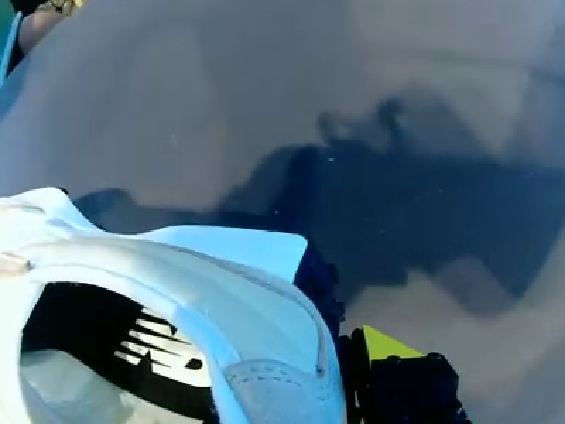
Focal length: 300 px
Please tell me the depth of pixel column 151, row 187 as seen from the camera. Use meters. about 0.219 m
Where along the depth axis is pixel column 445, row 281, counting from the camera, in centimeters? about 18.4 cm
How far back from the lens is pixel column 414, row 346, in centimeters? about 18.9 cm
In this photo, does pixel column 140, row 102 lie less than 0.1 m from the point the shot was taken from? no
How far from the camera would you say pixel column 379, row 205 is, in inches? about 7.5 in
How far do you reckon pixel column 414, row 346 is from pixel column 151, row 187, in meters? about 0.233 m
